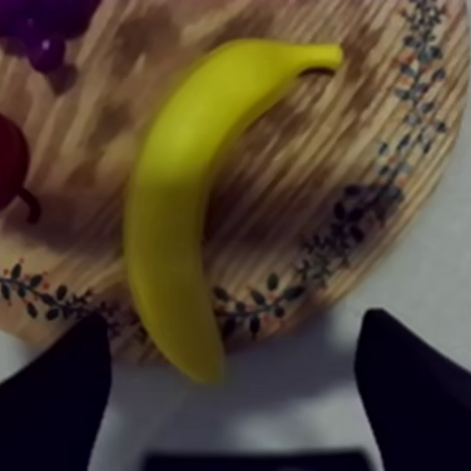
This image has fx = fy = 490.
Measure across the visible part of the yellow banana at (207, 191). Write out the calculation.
Real size ≈ 13.3 cm
Opposite edges: (151, 338), (267, 40)
Apparent size = sqrt((267 - 151)^2 + (338 - 40)^2) = 320 px
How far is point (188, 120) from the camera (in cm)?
18.6
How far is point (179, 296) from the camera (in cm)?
18.9
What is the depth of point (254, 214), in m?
0.224
